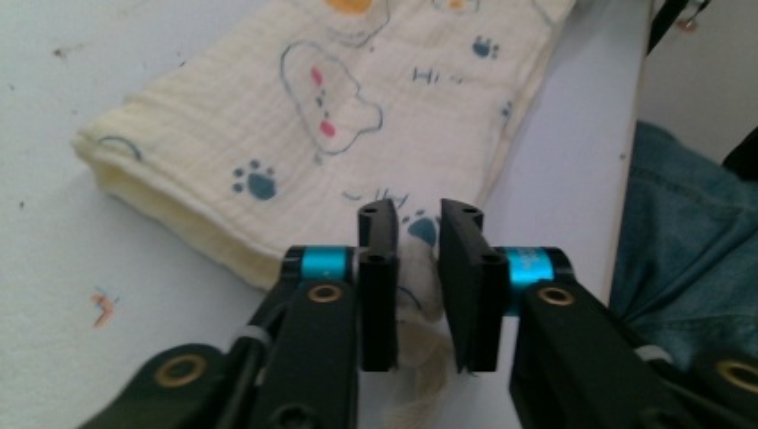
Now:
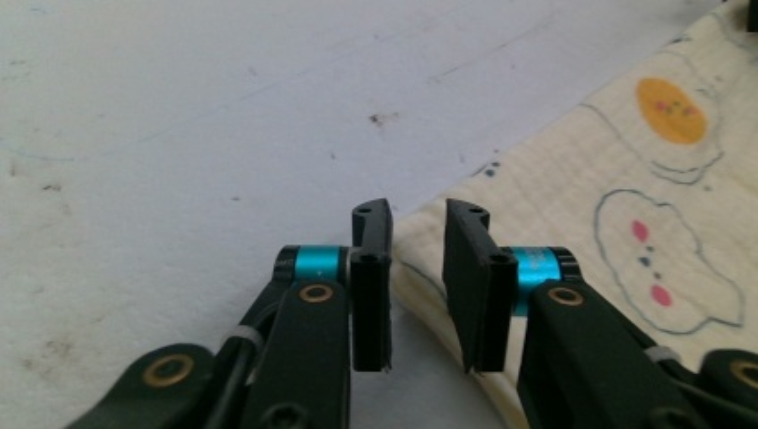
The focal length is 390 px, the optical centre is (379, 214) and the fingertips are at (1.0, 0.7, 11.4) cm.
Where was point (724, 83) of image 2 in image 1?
out of view
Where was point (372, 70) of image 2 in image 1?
[57, 15]
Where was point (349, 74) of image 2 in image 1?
[33, 22]
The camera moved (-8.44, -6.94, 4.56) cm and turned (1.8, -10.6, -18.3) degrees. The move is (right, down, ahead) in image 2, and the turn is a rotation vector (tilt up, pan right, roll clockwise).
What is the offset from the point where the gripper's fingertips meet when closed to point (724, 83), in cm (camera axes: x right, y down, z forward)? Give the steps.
In image 1: out of view, so can't triangulate
Depth ≈ 20.8 cm
Right of the camera ≈ 18.6 cm
Down from the camera ≈ -7.1 cm
From the fingertips = (right, down, depth) − fingertips = (18.6, -7.1, 20.8) − (1.0, 0.7, 11.4) = (17.6, -7.8, 9.4) cm
Between the fingers? no
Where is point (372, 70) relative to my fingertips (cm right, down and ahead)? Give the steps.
In image 1: (57, 15)
Lens distortion: small
Without the rotation = (57, 15) rotated by (-1.8, 10.6, 18.3) degrees = (230, -19)
Parallax in x = 230 − 372 = -142 px
Pixels from centre = 230 − 379 = -149 px
Depth = (focal length × move right − pixels from centre × move ahead) / parallax = (390 × (-8.44) − (-149) × 4.56) / (-142) = (-3291.6 − (-679.44)) / (-142) = -2612.16 / (-142) = 18.4 cm
Right of the camera = (x − centre x) × depth / focal length = (372 − 379) × 18.4 / 390 = -0.3 cm
Down from the camera = (y − centre y) × depth / focal length = (70 − 214) × 18.4 / 390 = -6.8 cm
From the fingertips = (right, down, depth) − fingertips = (-0.3, -6.8, 18.4) − (1.0, 0.7, 11.4) = (-1.3, -7.5, 7.0) cm
Between the fingers? no
